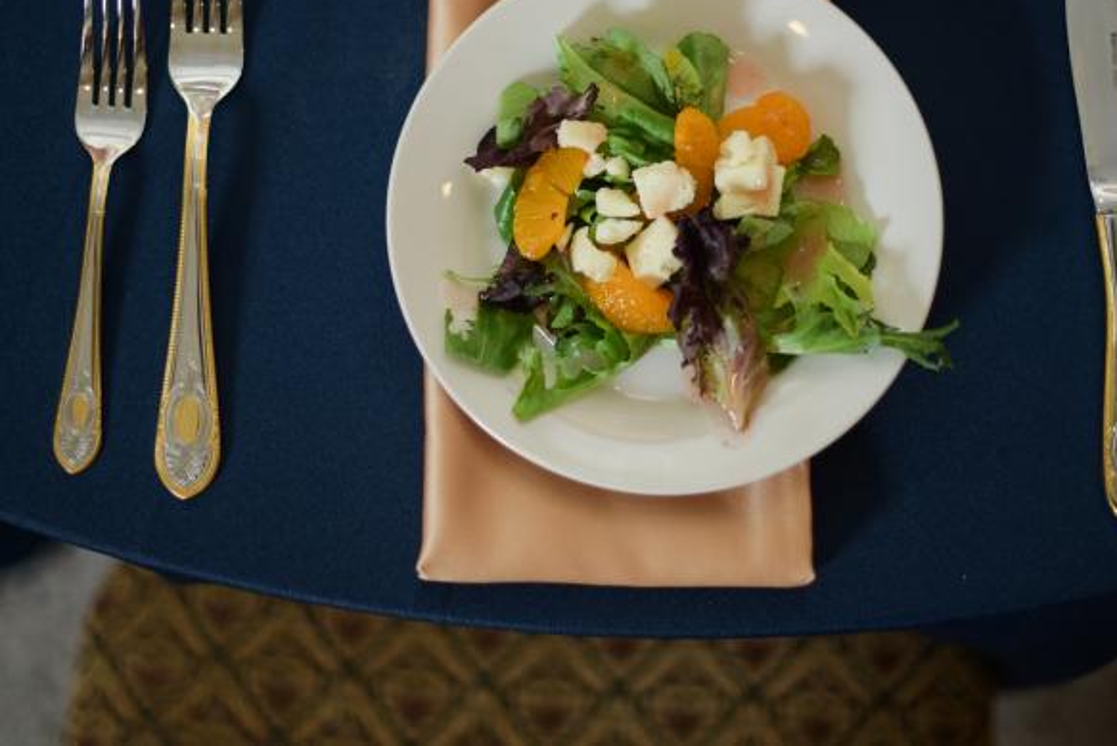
<question>Distance of the silver fork at [202, 93] from the lens?
A. 399.5 centimetres B. 115.9 centimetres C. 215.2 centimetres D. 62.4 centimetres</question>
<answer>D</answer>
<question>Depth of the salad at [663, 233] from the viewer?
A. 56.9 centimetres B. 31.8 centimetres C. 17.8 centimetres D. 10.0 centimetres</question>
<answer>A</answer>
<question>If I'm looking through this camera, how far away is the dinner knife?
A. 40.5 centimetres B. 97.5 centimetres C. 62.9 centimetres</question>
<answer>C</answer>
<question>How far into the scene is the mandarin orange segment at [547, 200], counting from the camera?
A. 14.1 centimetres B. 57.6 centimetres C. 22.5 centimetres D. 36.0 centimetres</question>
<answer>B</answer>
<question>Check whether the distance from the camera to the white plate is below 40 centimetres.
A. Yes B. No</question>
<answer>B</answer>
<question>What distance is the spot at pixel [564, 574] from the camera at?
A. 58.8 centimetres B. 32.6 centimetres C. 18.1 centimetres</question>
<answer>A</answer>
<question>How far away from the viewer does the spot at pixel [219, 282] sit?
A. 122.3 centimetres B. 61.4 centimetres C. 30.8 centimetres</question>
<answer>B</answer>
